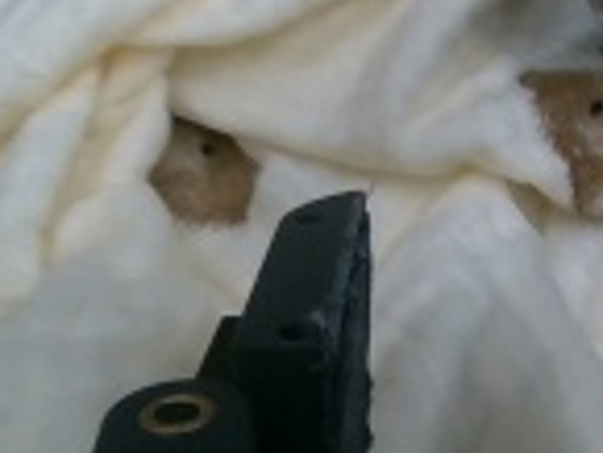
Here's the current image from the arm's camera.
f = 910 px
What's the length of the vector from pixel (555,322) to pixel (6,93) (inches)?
3.8 in
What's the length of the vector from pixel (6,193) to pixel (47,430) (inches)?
2.4 in
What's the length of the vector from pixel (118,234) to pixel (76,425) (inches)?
1.7 in
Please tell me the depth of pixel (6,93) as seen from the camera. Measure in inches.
6.2 in
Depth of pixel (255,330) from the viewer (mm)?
75 mm
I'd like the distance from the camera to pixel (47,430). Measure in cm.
10.0 cm
